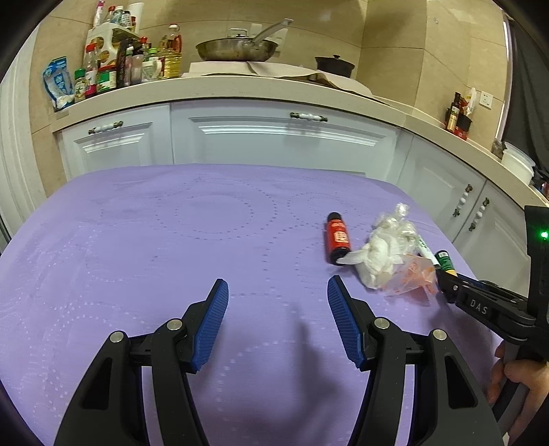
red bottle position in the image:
<338, 237>
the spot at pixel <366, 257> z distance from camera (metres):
0.182
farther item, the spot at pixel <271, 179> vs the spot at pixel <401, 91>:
spot at pixel <401, 91>
